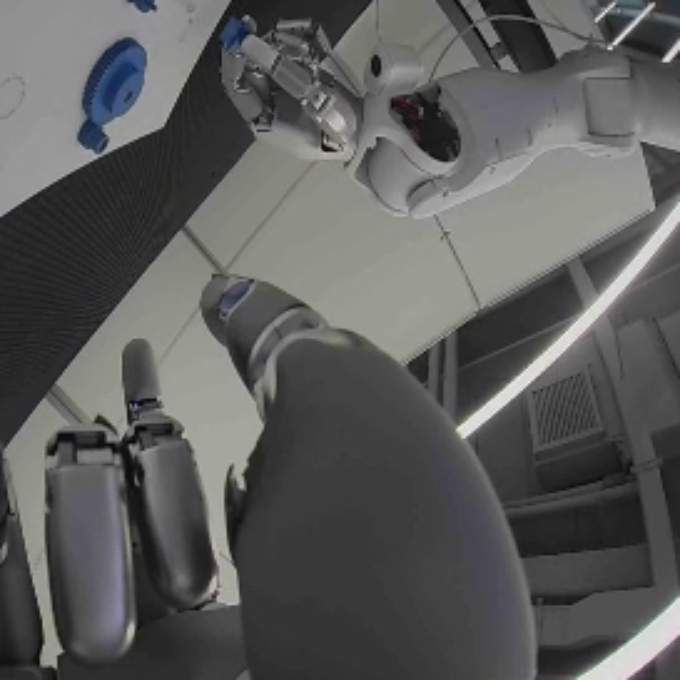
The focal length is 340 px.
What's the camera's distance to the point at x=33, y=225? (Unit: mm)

around 217 mm

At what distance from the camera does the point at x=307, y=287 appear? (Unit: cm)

around 118.4 cm

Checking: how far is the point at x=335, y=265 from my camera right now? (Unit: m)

around 1.190 m

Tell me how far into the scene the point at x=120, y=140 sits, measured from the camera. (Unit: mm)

around 281 mm

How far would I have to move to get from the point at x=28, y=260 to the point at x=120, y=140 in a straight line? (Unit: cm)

around 14.2 cm

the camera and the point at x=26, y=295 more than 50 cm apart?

no

